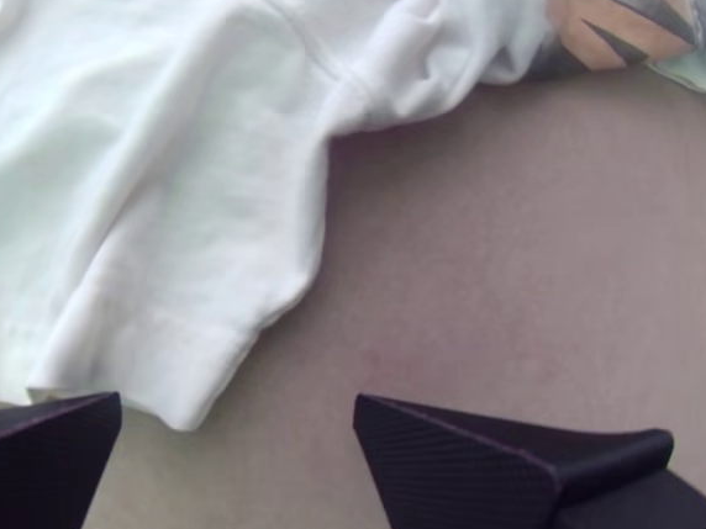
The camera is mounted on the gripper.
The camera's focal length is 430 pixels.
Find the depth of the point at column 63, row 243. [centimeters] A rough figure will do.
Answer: 10 cm
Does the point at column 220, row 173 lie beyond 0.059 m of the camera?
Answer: yes
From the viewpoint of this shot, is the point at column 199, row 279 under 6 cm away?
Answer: no
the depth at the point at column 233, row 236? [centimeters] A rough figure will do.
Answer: 11 cm
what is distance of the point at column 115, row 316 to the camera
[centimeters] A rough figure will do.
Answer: 10 cm
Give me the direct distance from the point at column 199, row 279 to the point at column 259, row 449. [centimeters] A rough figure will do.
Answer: 6 cm
